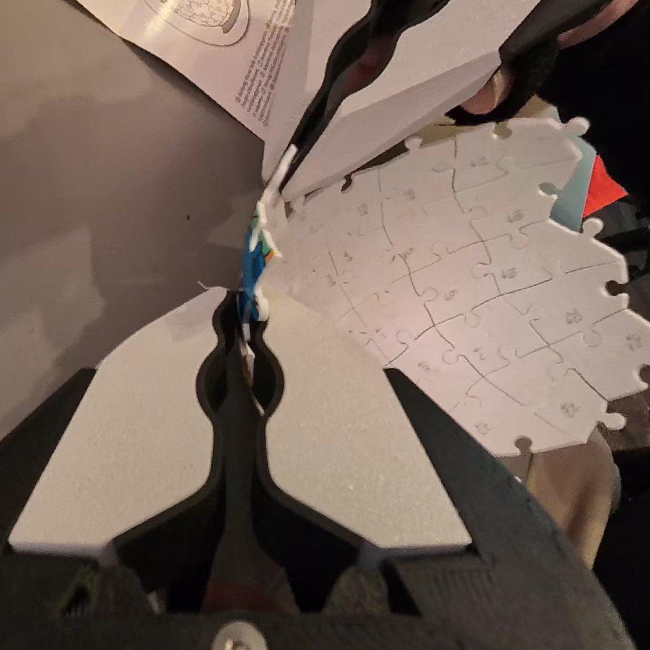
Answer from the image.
Q1. Checking: how far is the spot at pixel (225, 31) from my camera right now in inches? Digits only.
A1. 7.8

Q2. I want to know how far the spot at pixel (567, 26) is from the spot at pixel (12, 384). Measure in inches. Digits only.
A2. 7.0

Q3. So how far is the spot at pixel (225, 31) from the spot at pixel (403, 243) in inches? Digits only.
A3. 4.8

